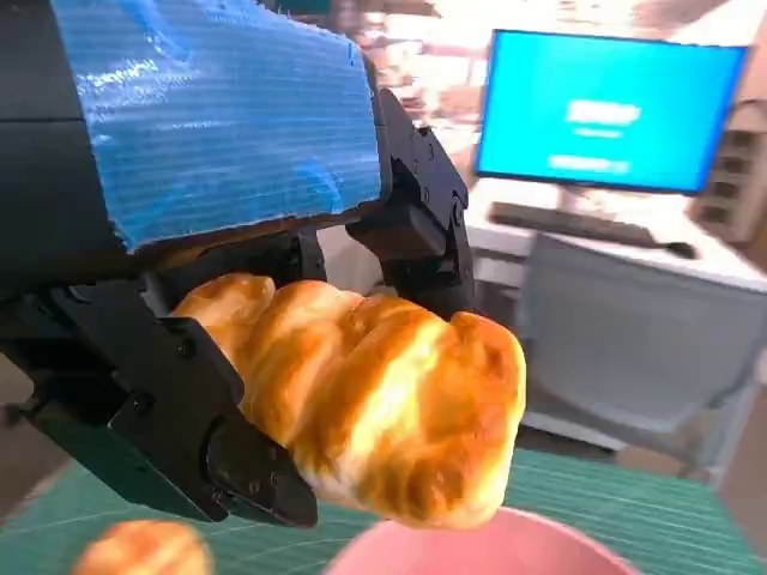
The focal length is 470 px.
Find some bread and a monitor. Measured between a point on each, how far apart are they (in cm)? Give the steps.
Bread: at (134, 548), depth ≈ 28.5 cm
Monitor: at (587, 110), depth ≈ 106.9 cm
Offset in the image plane ≈ 84.4 cm
Depth offset = 106.9 − 28.5 = 78.4 cm
Total distance = √(offset in the image plane² + depth offset²) = √(84.4² + 78.4²) = 115.2 cm
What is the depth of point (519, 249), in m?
1.143
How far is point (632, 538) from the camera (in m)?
0.403
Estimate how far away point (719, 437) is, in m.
0.931
